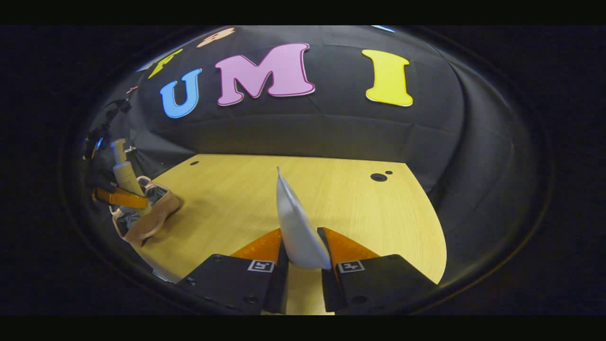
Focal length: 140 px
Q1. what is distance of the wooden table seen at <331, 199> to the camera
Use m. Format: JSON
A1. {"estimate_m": 0.340}

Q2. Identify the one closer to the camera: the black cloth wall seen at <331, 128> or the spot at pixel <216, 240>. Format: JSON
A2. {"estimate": "spot at pixel <216, 240>"}

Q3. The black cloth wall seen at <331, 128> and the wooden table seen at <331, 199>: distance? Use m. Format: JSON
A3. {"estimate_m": 0.292}

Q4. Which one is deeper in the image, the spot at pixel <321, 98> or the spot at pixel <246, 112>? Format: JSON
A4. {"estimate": "spot at pixel <246, 112>"}

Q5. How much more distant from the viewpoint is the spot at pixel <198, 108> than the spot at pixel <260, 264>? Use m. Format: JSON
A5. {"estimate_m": 0.370}

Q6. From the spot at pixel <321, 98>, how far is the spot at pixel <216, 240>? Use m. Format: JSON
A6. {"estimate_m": 0.535}

